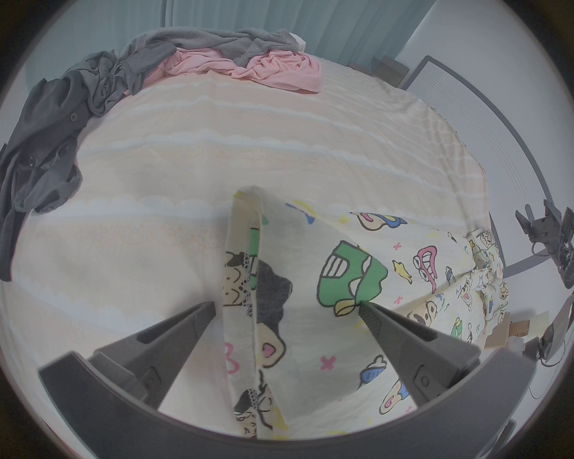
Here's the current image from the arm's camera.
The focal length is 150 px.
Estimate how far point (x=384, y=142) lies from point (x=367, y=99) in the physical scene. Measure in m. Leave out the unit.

0.269

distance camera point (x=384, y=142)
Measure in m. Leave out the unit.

0.224

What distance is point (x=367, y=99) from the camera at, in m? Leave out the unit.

0.342

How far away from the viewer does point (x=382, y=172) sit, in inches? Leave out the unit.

7.0

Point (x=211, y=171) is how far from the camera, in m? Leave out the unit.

0.111

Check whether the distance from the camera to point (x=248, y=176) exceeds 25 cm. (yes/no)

No.

